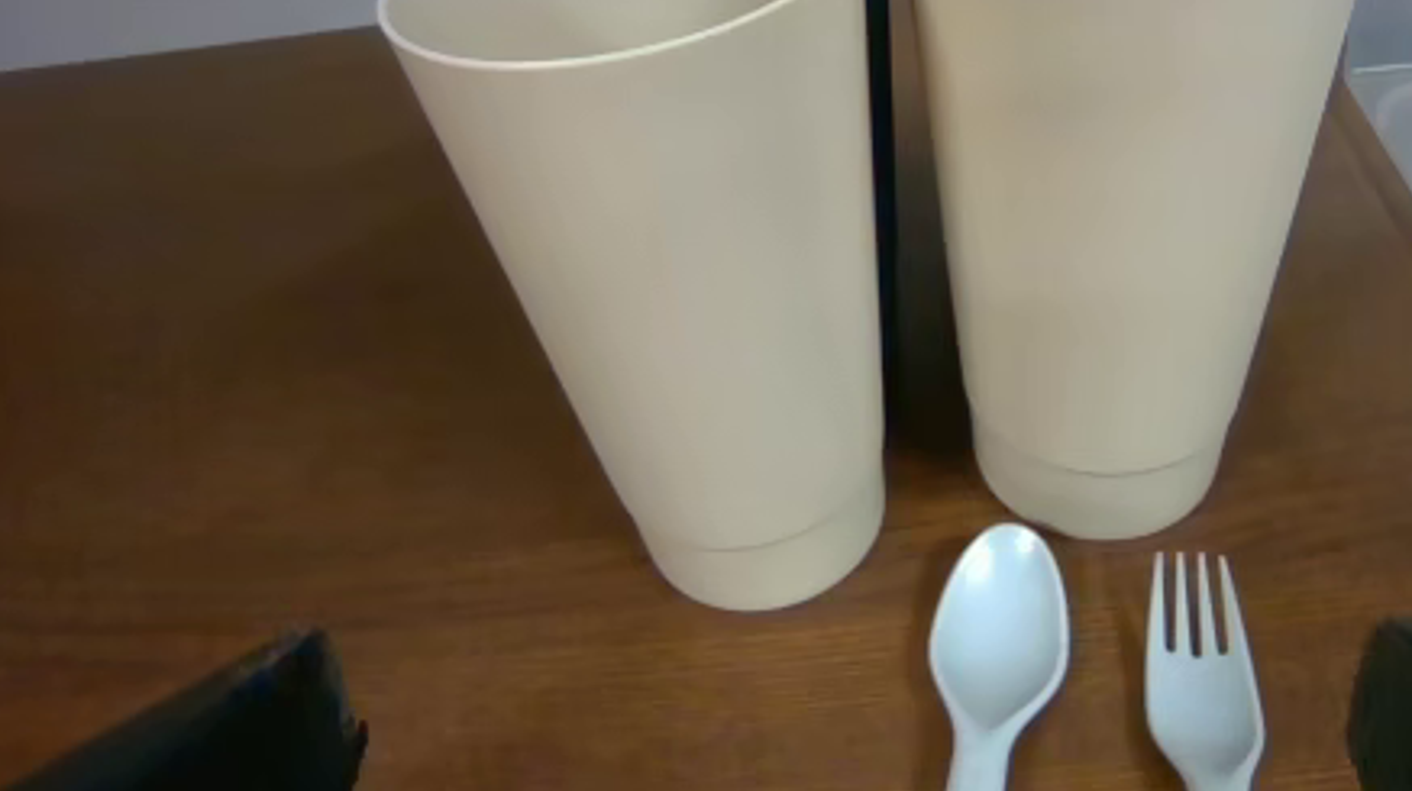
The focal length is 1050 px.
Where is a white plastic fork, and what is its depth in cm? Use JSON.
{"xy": [1200, 673], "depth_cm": 24.6}
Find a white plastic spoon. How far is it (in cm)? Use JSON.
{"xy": [1000, 627], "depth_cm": 25.7}
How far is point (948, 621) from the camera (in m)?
0.259
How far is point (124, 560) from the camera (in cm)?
31.7
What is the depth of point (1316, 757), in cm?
23.3
